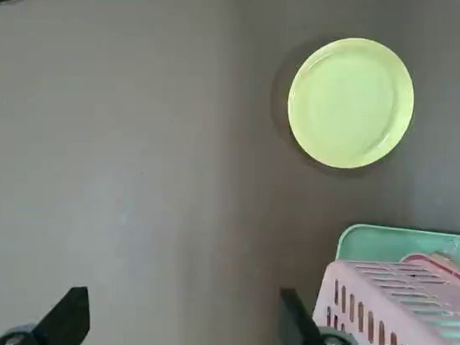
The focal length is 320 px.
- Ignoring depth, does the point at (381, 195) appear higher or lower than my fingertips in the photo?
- Higher
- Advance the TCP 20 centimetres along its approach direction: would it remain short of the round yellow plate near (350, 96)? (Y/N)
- Y
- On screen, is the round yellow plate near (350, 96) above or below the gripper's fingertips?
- Above
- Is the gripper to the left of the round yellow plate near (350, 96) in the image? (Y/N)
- Y
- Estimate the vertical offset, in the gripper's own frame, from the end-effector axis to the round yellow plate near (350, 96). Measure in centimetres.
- Up by 14.7 centimetres
